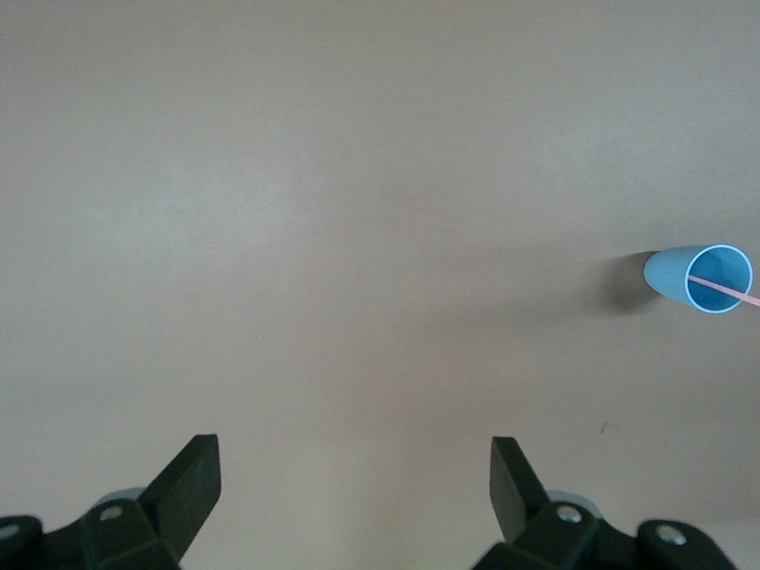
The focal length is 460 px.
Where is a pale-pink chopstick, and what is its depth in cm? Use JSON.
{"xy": [697, 279], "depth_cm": 54.7}
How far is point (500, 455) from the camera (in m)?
0.138
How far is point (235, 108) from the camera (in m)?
0.582
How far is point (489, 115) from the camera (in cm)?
58.9
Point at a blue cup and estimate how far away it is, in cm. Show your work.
Location: (724, 266)
Opposite edges: (698, 246), (698, 309)
Apparent span = 309 - 246 = 63 px
True span ≈ 7.3 cm
Depth = focal length × true span / apparent span = 460 × 7.3 / 63 = 53.3 cm
